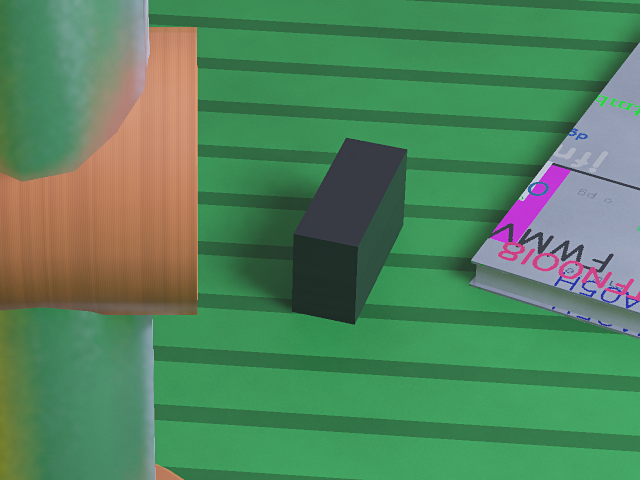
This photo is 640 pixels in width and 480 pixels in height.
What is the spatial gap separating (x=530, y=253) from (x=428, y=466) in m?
0.111

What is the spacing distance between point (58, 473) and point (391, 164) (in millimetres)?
257

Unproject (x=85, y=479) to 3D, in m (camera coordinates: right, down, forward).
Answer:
(-0.064, 0.065, 0.710)

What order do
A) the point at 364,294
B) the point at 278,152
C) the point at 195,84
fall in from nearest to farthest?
the point at 195,84 < the point at 364,294 < the point at 278,152

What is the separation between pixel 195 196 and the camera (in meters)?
0.647

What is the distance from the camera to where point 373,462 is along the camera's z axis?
0.847m

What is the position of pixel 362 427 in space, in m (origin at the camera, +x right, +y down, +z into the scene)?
(0.014, 0.062, 0.862)

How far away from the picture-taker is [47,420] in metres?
0.695

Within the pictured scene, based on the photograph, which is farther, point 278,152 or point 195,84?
point 278,152

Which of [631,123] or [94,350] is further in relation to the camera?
[631,123]

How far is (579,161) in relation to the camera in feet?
3.187

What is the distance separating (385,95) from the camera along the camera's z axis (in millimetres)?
1026

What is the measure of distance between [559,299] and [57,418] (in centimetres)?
26.8

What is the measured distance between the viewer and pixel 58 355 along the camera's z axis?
2.240 feet

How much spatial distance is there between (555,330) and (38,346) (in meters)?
0.275

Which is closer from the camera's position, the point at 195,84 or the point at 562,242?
the point at 195,84

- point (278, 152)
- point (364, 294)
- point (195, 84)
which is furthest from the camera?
point (278, 152)

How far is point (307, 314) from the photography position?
0.910 m

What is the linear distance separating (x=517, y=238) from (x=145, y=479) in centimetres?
24.2

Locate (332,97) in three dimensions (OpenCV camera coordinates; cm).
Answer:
(0.5, -5.6, 102.4)

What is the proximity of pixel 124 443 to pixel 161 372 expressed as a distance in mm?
170

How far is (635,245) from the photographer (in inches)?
36.58

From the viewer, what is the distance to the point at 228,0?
1.082 meters
